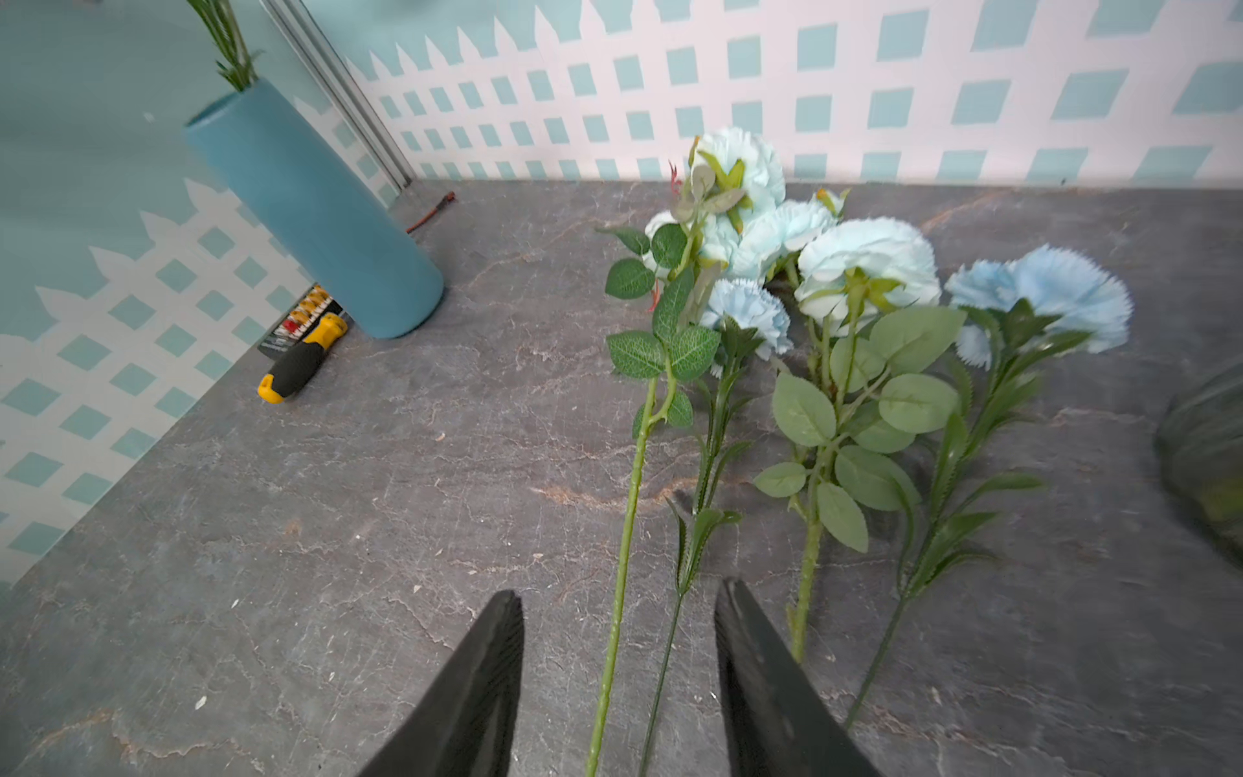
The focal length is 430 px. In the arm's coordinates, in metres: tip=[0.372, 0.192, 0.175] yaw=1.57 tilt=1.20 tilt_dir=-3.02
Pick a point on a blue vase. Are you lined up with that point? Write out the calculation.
Blue vase: at (269, 155)
Spot straight below the gripper: (710, 710)
Offset right in the picture ≈ -0.270 m
Offset up in the picture ≈ 0.317 m
Picture right, in the arm's axes = (cos(yaw), sin(yaw)) = (cos(1.57), sin(1.57)) = (0.001, 1.000)
Picture up, in the arm's axes = (-sin(yaw), cos(yaw)) = (-1.000, 0.001)
Move = offset right · picture right + offset up · picture up = -0.270 · (0.001, 1.000) + 0.317 · (-1.000, 0.001) = (-0.317, -0.270) m
New position = tip + move = (0.372, 0.192) + (-0.317, -0.270) = (0.055, -0.078) m
Distance to move = √((-0.317)² + (-0.270)²) = 0.416 m
Lined up (within 0.02 m)? 0.416 ≥ 0.02, so no
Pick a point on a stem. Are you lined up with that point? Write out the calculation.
Stem: at (645, 427)
Spot straight below the gripper: (710, 710)
Offset right in the picture ≈ -0.016 m
Offset up in the picture ≈ 0.129 m
Picture right, in the arm's axes = (cos(yaw), sin(yaw)) = (cos(1.57), sin(1.57)) = (0.001, 1.000)
Picture up, in the arm's axes = (-sin(yaw), cos(yaw)) = (-1.000, 0.001)
Move = offset right · picture right + offset up · picture up = -0.016 · (0.001, 1.000) + 0.129 · (-1.000, 0.001) = (-0.129, -0.016) m
New position = tip + move = (0.372, 0.192) + (-0.129, -0.016) = (0.243, 0.176) m
Distance to move = √((-0.129)² + (-0.016)²) = 0.130 m
Lined up (within 0.02 m)? 0.130 ≥ 0.02, so no
